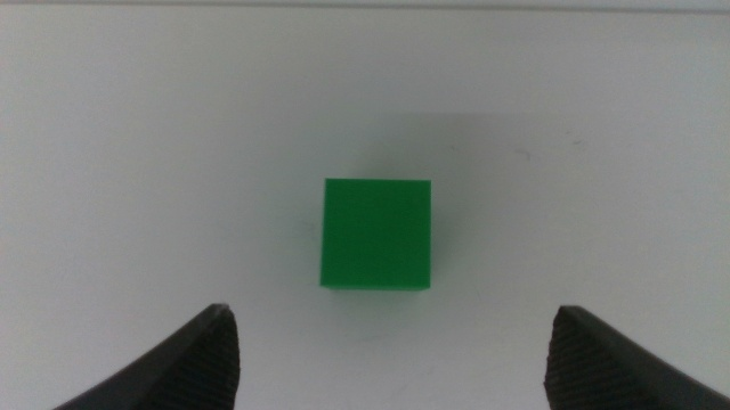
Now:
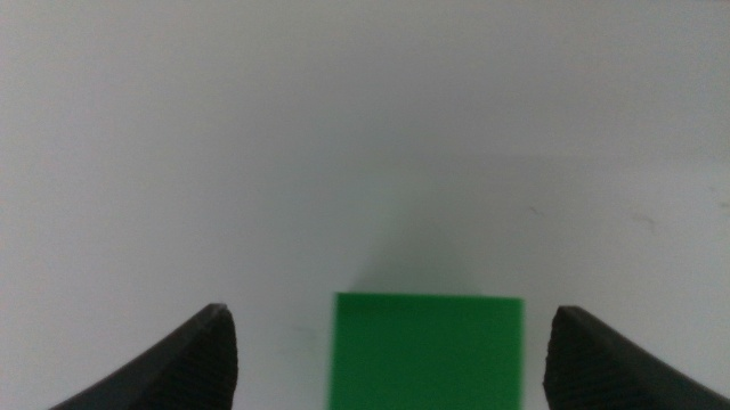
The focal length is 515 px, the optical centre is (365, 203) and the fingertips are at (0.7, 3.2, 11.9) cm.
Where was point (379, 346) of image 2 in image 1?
[355, 213]
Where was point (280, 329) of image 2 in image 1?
[291, 224]
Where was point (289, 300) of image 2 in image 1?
[298, 205]
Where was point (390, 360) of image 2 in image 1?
[362, 220]
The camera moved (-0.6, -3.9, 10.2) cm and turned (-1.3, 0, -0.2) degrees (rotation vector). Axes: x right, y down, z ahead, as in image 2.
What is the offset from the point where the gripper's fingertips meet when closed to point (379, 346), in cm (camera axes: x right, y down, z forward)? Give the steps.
Same point in image 1: (355, 213)
Lens distortion: small
With the camera's turn undone = (355, 213) rotated by (1.3, 0, 0.2) degrees = (355, 201)
Disparity in y = 201 - 346 = -145 px
Pixels from centre = 201 - 203 = -2 px
Depth = (focal length × move down - pixels from centre × move ahead) / disparity = (515 × (-3.9) - (-2) × 10.2) / (-145) = (-2008.5 - (-20.4)) / (-145) = -1988.1 / (-145) = 13.7 cm
Right of the camera = (x - centre x) × depth / focal length = (379 - 365) × 13.7 / 515 = 0.4 cm
Down from the camera = (y - centre y) × depth / focal length = (346 - 203) × 13.7 / 515 = 3.8 cm
Offset = (right, down, depth) - fingertips = (0.4, 3.8, 13.7) - (0.7, 3.2, 11.9) = (-0.3, 0.6, 1.8) cm
Between the fingers? no
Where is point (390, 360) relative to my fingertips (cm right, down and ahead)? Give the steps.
Same point in image 1: (362, 220)
Lens distortion: small
With the camera's turn undone = (362, 220) rotated by (1.3, 0, 0.2) degrees = (362, 208)
Disparity in y = 208 - 360 = -152 px
Pixels from centre = 208 - 203 = 5 px
Depth = (focal length × move down - pixels from centre × move ahead) / disparity = (515 × (-3.9) - 5 × 10.2) / (-152) = (-2008.5 - 51) / (-152) = -2059.5 / (-152) = 13.5 cm
Right of the camera = (x - centre x) × depth / focal length = (390 - 365) × 13.5 / 515 = 0.7 cm
Down from the camera = (y - centre y) × depth / focal length = (360 - 203) × 13.5 / 515 = 4.1 cm
Offset = (right, down, depth) - fingertips = (0.7, 4.1, 13.5) - (0.7, 3.2, 11.9) = (0.0, 0.9, 1.6) cm
Between the fingers? maybe
